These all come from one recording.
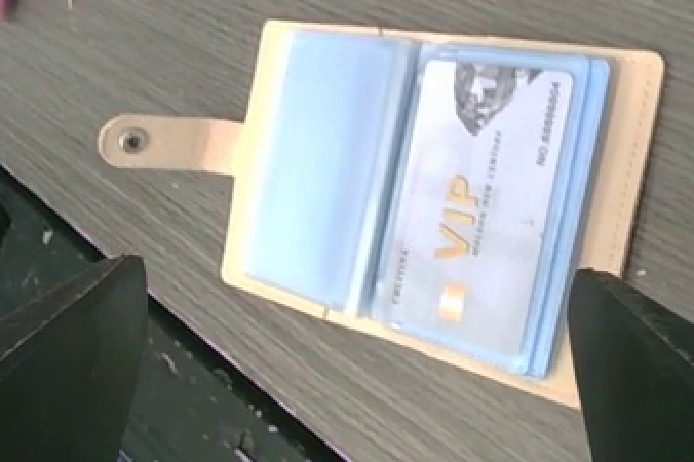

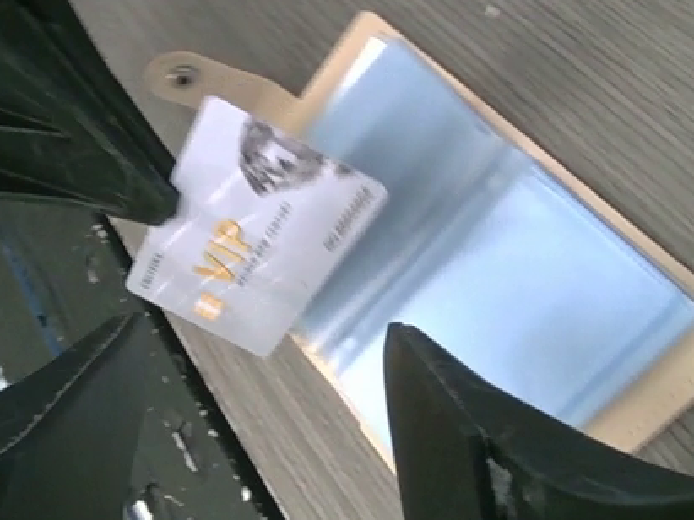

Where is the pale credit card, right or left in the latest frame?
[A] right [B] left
[B]
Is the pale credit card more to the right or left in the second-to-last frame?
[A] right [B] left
[A]
